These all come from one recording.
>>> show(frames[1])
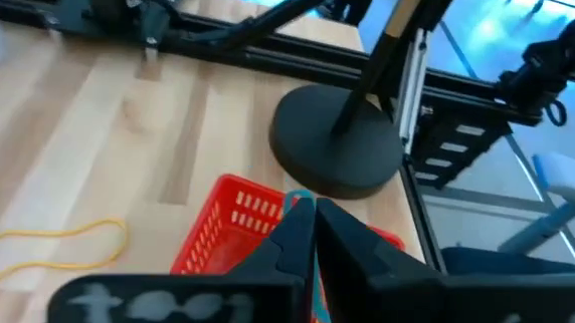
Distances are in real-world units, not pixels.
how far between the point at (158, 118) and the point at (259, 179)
Just about 12.9cm.
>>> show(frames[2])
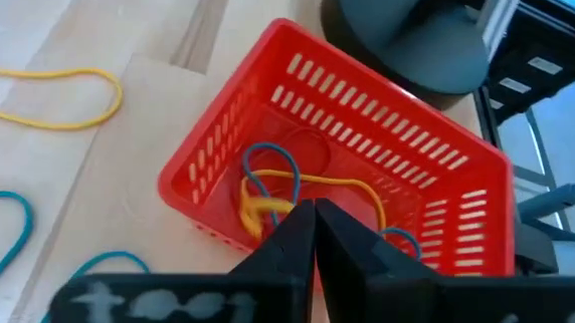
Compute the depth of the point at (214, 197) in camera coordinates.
Close to 17.3cm.
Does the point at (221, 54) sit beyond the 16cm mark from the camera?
Yep.
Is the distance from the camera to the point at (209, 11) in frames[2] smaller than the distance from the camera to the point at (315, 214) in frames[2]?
Nope.
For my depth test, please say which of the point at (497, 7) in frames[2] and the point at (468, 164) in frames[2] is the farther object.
The point at (497, 7) in frames[2], I'd say.
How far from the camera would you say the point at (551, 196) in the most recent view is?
About 74.2cm.
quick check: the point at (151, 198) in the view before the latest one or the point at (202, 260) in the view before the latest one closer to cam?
The point at (202, 260) in the view before the latest one is in front.
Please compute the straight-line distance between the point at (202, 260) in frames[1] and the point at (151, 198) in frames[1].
roughly 8.3cm
